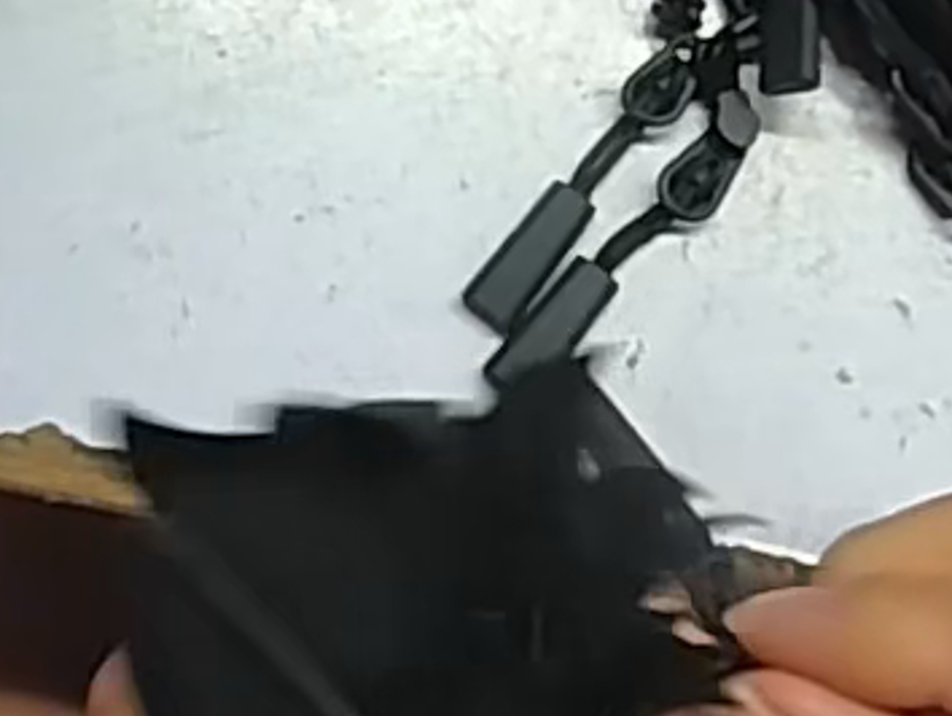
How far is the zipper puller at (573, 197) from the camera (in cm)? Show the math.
Edges: (694, 46), (479, 323)
Actual span ≈ 5.5 cm
Span in the image = √((694 − 479)² + (323 − 46)²) = 351 px
Focal length ≈ 1510 px
Distance = focal length × actual span / span in the image = 1510 × 5.5 / 351 = 23.7 cm
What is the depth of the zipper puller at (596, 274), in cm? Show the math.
Edges: (751, 100), (491, 386)
Actual span ≈ 6.0 cm
Span in the image = √((751 − 491)² + (386 − 100)²) = 387 px
Distance = focal length × actual span / span in the image = 1510 × 6.0 / 387 = 23.4 cm
